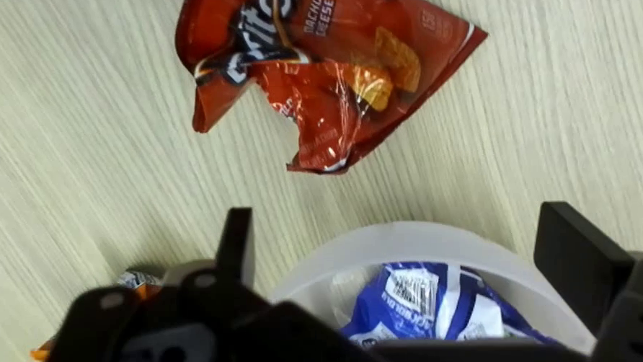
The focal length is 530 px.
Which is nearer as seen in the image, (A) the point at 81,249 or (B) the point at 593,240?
(B) the point at 593,240

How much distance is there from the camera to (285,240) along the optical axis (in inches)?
14.25

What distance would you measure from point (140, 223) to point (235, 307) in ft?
0.905

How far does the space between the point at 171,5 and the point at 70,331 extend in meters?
0.237

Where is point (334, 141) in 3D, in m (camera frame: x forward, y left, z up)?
(0.263, -0.006, 0.020)

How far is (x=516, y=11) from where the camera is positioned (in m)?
0.284

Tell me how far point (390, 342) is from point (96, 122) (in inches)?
11.09

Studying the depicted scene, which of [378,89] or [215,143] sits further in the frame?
[215,143]

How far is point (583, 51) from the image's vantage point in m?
0.291

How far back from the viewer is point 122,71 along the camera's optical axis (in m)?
0.313

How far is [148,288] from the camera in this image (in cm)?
35.2

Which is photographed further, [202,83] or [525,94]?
[525,94]

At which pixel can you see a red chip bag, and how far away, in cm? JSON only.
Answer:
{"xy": [327, 50], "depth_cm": 24.2}

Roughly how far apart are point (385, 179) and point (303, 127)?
0.093m

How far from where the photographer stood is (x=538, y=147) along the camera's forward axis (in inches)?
12.51

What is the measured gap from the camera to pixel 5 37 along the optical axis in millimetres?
308

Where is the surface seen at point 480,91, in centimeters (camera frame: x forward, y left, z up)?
(30.5, -9.0, 5.1)

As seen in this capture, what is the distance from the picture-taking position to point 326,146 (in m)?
0.264
